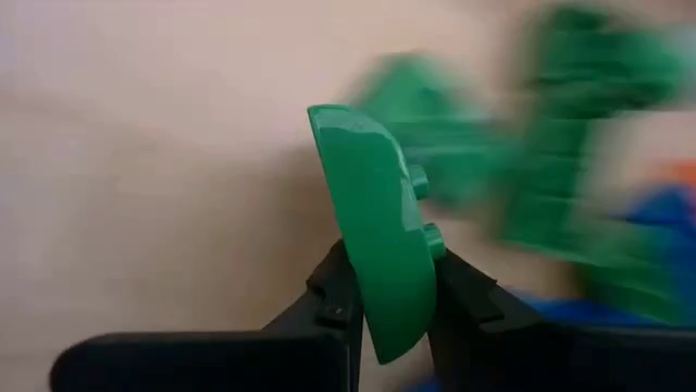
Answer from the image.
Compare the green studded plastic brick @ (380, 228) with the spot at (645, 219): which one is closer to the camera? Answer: The green studded plastic brick @ (380, 228)
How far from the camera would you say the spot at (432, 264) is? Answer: About 8.1 cm
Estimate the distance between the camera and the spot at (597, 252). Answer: About 15.7 cm
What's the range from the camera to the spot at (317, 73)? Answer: About 13.7 cm
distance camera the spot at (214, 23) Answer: About 12.6 cm
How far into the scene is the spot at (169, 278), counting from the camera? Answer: About 12.2 cm
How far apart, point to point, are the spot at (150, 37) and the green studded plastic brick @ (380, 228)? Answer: About 10.5 cm
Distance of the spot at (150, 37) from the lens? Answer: About 12.0 cm
